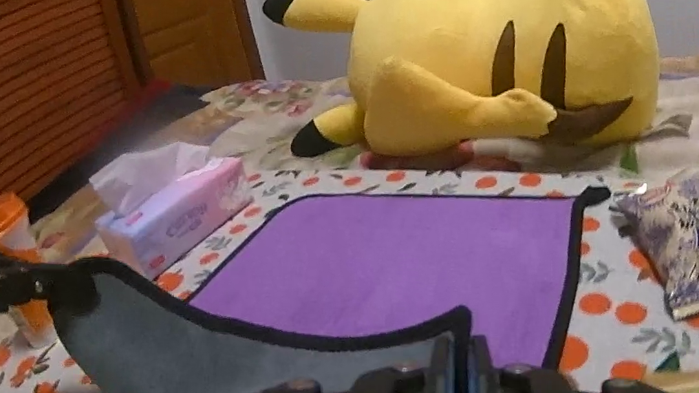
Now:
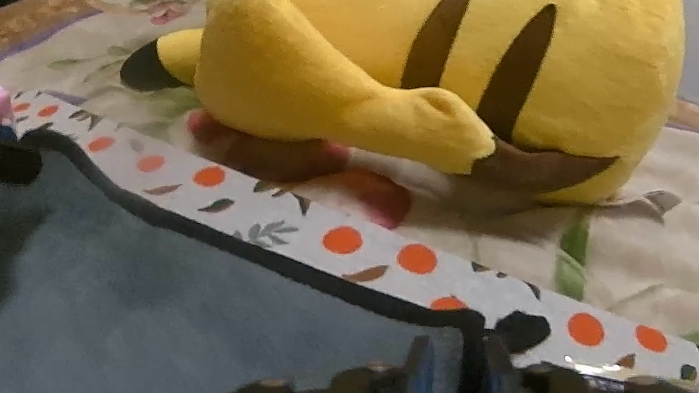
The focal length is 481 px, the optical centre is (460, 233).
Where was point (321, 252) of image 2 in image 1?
[476, 189]
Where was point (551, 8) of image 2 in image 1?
[560, 25]
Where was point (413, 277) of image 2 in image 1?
[530, 188]
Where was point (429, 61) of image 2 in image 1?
[504, 76]
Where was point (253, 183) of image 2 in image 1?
[424, 172]
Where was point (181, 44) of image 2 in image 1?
[333, 118]
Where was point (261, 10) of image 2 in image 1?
[404, 72]
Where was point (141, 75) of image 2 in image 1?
[308, 146]
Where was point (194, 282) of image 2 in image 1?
[412, 211]
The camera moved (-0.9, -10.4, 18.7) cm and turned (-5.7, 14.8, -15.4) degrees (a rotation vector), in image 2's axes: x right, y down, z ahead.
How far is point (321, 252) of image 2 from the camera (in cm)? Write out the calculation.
Match in image 1: (476, 189)
Lens distortion: small
With the camera's turn undone = (476, 189) rotated by (5.7, -14.8, 15.4) degrees = (369, 128)
Shift in y = 128 − 252 = -124 px
Pixels from centre = 128 − 233 = -105 px
Depth = (focal length × move down − pixels from centre × move ahead) ÷ shift = (481 × (-10.4) − (-105) × 18.7) ÷ (-124) = (-5002.4 − (-1963.5)) ÷ (-124) = -3038.9 ÷ (-124) = 24.5 cm
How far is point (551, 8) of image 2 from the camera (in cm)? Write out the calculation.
Match in image 1: (560, 25)
Lens distortion: too large to triangulate
Estimated depth ≈ 26.5 cm
